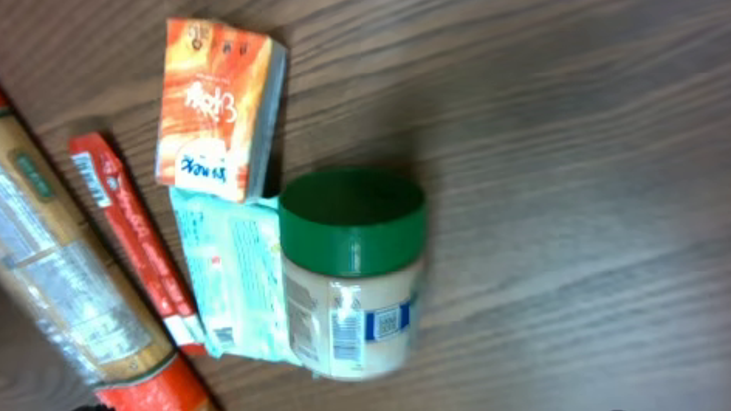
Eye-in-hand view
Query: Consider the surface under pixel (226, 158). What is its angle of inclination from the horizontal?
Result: About 17 deg
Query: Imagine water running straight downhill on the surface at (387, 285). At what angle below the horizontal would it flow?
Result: About 39 deg
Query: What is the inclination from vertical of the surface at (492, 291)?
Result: About 90 deg
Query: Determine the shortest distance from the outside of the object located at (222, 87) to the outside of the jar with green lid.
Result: About 0.02 m
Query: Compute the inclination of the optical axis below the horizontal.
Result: About 62 deg
